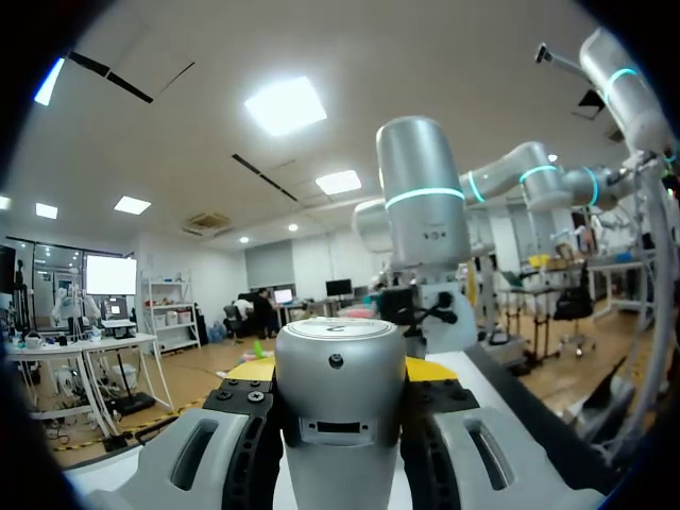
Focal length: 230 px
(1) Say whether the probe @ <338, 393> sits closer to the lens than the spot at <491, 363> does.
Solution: Yes
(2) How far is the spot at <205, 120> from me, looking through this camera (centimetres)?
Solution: It's 151.7 cm away.
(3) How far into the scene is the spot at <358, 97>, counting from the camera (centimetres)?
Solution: Roughly 168.4 cm.
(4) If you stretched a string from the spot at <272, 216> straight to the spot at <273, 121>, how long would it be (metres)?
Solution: It comes to 2.723 m.
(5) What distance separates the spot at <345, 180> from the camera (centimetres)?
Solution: Estimated at 330.6 cm.
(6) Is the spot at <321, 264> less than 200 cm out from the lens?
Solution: No
